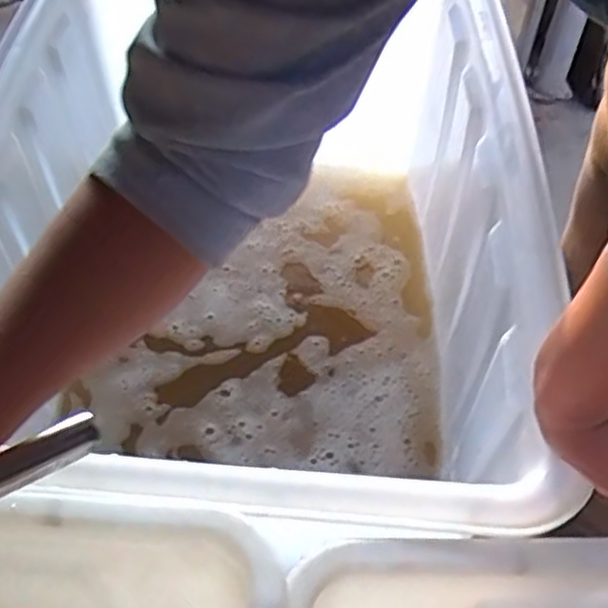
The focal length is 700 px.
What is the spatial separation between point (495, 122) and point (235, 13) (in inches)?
19.11

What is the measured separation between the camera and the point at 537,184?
672mm

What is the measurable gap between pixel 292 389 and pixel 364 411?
104mm

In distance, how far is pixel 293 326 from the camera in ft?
3.458

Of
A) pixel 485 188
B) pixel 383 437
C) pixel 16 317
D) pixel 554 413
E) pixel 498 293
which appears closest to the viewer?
pixel 16 317

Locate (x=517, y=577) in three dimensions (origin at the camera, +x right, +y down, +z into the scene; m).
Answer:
(0.142, 0.184, 0.483)

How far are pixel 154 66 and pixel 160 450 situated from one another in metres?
0.638

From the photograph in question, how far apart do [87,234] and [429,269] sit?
78.0 cm

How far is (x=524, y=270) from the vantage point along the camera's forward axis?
24.58 inches

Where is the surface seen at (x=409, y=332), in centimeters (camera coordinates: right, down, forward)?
(15.0, 4.3, 103.5)

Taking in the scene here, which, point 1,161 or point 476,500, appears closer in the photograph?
point 476,500

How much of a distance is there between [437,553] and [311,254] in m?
0.710

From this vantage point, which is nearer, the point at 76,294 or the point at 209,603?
the point at 76,294

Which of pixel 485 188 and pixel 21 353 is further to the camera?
pixel 485 188

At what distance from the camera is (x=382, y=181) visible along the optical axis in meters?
1.241

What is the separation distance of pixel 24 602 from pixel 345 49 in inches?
19.37

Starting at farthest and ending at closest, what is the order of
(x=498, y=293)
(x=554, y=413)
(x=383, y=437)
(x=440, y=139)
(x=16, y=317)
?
(x=440, y=139) > (x=383, y=437) > (x=498, y=293) > (x=554, y=413) > (x=16, y=317)

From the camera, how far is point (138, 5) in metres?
1.059

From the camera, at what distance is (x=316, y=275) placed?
1116 mm

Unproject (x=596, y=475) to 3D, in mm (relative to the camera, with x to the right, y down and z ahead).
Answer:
(197, 117, 496)

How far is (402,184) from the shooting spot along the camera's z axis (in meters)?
1.243

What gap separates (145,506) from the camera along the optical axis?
1.570ft

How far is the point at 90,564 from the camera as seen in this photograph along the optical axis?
1.668ft
